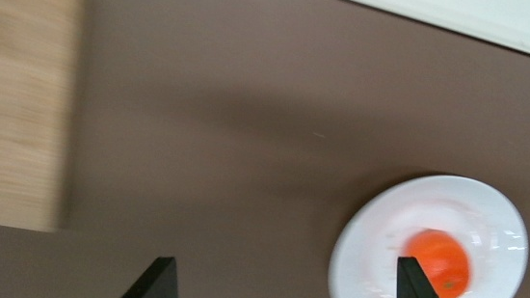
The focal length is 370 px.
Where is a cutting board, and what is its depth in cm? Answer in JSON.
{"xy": [41, 13], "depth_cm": 32.7}
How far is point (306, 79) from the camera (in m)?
0.38
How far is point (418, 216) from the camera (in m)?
0.43
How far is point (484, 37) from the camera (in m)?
0.39
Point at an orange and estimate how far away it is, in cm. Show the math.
Location: (441, 257)
Edges: (417, 234), (465, 288)
Apparent size = sqrt((465 - 417)^2 + (288 - 234)^2) = 72 px
Real size ≈ 7.7 cm
Distance = focal length * real size / apparent size = 370 * 7.7 / 72 = 39.6 cm
